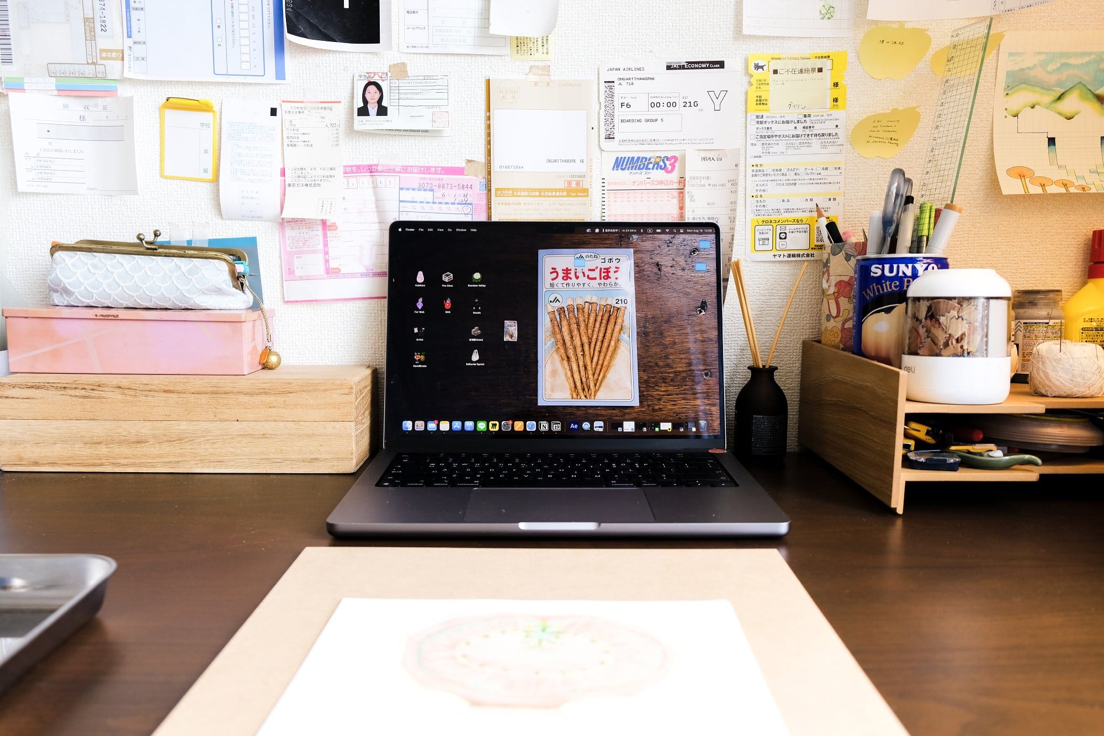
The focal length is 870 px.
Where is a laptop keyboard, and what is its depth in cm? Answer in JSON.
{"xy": [555, 469], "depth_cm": 71.8}
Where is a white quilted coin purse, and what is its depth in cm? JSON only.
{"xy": [147, 276], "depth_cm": 77.6}
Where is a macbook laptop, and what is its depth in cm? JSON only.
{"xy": [555, 387], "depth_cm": 78.6}
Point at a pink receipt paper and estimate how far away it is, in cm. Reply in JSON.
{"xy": [366, 228], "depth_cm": 86.0}
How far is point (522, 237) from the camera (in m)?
0.807
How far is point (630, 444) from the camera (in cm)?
77.6
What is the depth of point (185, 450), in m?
0.750
